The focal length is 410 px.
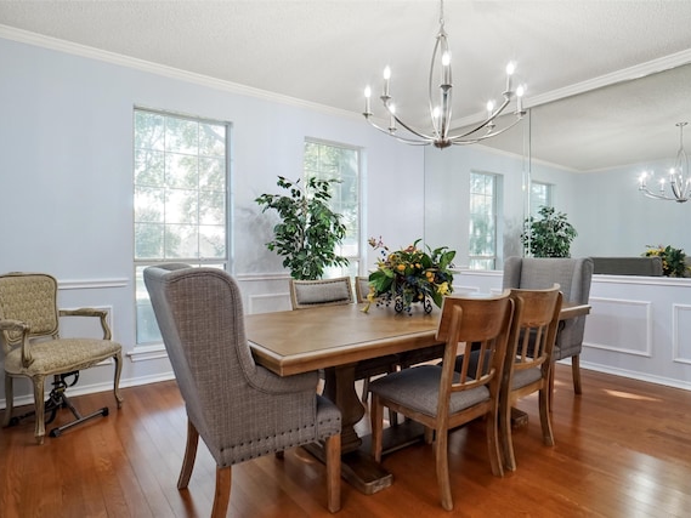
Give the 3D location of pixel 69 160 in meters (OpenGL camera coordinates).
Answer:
(-2.15, 0.77, -3.26)

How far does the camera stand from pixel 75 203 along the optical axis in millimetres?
3281

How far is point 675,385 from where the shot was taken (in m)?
3.28

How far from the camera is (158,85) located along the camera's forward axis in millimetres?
3616

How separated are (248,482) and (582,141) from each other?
4.29 meters

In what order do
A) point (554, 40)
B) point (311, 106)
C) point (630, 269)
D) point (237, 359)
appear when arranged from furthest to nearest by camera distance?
point (311, 106) > point (630, 269) > point (554, 40) > point (237, 359)

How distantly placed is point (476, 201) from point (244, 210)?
295cm

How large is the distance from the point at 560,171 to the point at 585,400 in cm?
240

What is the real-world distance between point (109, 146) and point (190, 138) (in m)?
0.70

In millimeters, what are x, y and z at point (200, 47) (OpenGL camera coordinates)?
(-1136, 1663, -3253)

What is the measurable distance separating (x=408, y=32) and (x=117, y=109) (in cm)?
243

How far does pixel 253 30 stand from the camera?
9.80ft

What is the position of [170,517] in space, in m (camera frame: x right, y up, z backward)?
(-0.73, -1.09, -1.74)

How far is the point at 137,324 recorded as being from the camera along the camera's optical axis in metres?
3.66

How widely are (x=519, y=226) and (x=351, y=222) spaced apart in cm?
193

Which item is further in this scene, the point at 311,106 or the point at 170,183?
the point at 311,106

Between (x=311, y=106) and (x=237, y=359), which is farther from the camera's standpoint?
(x=311, y=106)

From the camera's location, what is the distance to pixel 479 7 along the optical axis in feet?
8.65

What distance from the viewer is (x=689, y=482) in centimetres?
193

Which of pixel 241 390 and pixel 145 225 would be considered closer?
pixel 241 390

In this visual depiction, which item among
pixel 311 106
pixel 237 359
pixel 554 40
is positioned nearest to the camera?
pixel 237 359

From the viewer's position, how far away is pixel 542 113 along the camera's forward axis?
426cm

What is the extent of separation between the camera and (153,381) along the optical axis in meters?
3.60
